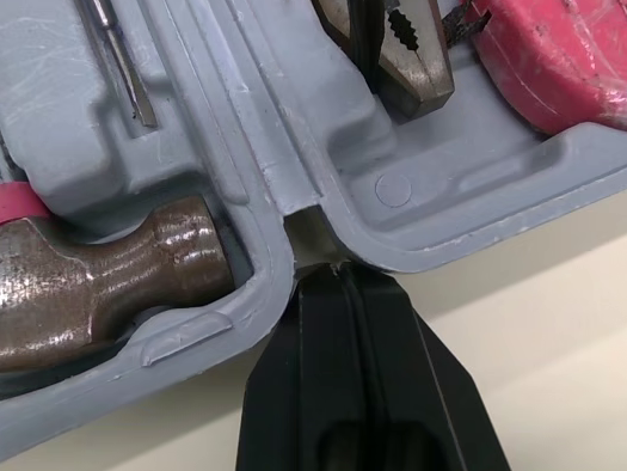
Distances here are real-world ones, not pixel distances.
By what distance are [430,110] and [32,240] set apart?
0.084m

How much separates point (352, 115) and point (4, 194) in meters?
0.070

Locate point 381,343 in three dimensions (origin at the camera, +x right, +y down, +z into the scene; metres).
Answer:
(0.010, 0.016, 0.070)

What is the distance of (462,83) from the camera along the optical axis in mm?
108

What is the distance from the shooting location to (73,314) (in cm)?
8.2

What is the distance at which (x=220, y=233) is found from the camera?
0.291 feet

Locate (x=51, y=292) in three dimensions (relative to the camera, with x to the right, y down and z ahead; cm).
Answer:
(-4.7, 1.0, 8.3)

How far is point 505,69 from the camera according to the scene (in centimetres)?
10.3

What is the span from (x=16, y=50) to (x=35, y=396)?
0.069 m

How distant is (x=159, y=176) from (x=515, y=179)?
0.072m

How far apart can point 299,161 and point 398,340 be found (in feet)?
0.131

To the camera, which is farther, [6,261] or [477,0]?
[477,0]

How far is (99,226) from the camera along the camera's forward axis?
95mm

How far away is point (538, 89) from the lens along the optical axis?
0.324ft

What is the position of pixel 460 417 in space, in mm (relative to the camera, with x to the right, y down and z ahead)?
(19, 24, 61)

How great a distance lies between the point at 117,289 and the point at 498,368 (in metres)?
0.076

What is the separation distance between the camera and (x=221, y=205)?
8.9 cm

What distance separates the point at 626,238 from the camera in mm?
103

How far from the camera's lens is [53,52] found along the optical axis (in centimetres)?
9.5
